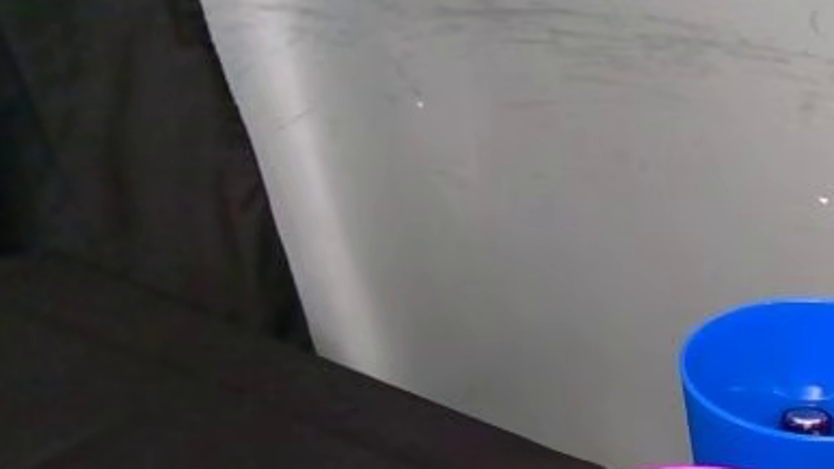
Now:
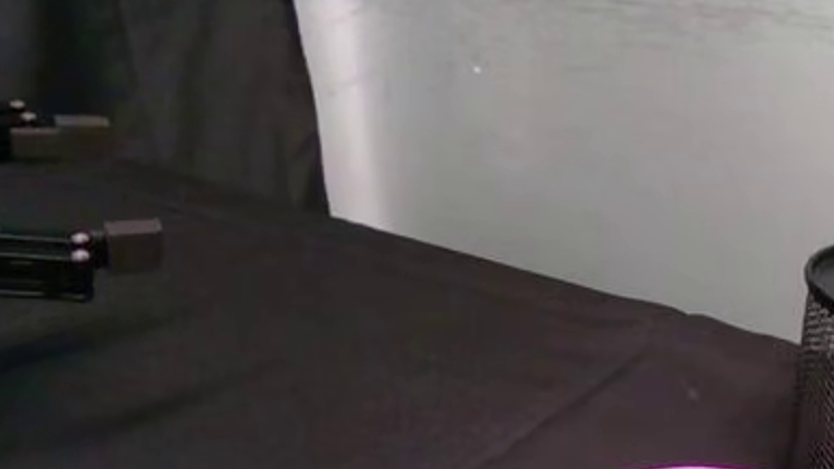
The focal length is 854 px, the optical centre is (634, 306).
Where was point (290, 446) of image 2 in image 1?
out of view
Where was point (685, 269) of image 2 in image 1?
[656, 314]
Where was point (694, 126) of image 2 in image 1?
[650, 167]
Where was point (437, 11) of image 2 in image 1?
[371, 42]
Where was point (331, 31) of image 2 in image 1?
[270, 63]
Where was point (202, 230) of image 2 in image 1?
[98, 361]
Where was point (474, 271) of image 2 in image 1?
[376, 411]
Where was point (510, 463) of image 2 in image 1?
out of view
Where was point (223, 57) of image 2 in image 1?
[148, 115]
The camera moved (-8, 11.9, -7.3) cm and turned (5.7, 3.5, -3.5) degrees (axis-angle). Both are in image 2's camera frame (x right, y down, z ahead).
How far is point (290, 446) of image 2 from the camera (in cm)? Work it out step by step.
Match in image 1: out of view, so can't triangulate
Estimated depth ≈ 35.5 cm
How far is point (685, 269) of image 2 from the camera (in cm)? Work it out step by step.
Match in image 1: (656, 314)
Lens distortion: small
Without the rotation = (656, 314) rotated by (-5.7, -3.5, 3.5) degrees = (601, 399)
Shift in y = 399 − 269 = 130 px
Pixels from centre = 399 − 306 = 93 px
Depth = (focal length × move down − pixels from centre × move ahead) / shift = (854 × 11.9 − 93 × (-7.3)) / 130 = (10162.6 − (-678.9)) / 130 = 10841.5 / 130 = 83.4 cm
